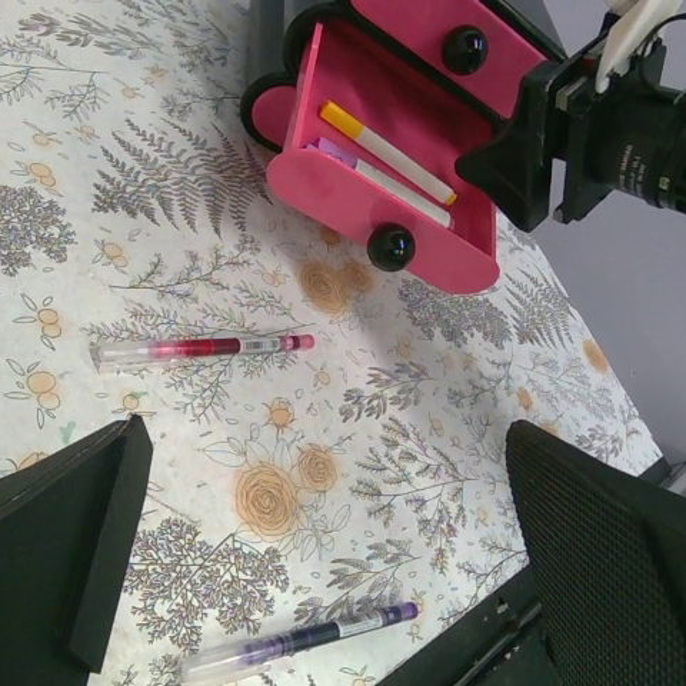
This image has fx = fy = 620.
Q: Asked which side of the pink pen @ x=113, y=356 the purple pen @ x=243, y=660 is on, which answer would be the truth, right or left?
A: right
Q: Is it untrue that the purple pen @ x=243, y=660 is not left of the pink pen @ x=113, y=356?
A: no
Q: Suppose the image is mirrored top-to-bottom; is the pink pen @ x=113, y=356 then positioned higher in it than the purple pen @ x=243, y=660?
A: no
